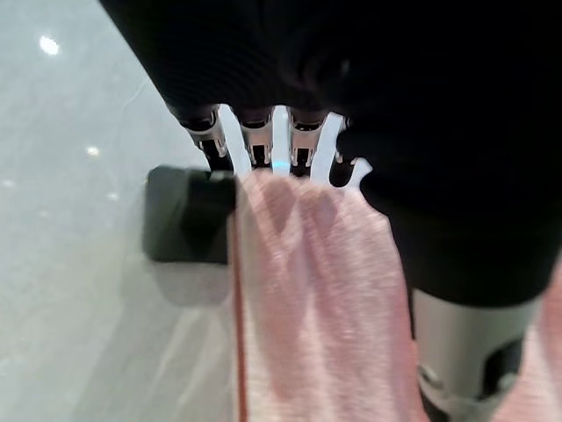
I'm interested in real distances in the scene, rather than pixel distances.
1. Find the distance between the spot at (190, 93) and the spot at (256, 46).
0.030 m
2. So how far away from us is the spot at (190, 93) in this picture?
0.083 m
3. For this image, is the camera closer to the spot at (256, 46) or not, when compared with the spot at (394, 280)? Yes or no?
Yes
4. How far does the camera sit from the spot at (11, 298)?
0.168 m
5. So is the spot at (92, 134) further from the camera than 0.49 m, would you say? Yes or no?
No
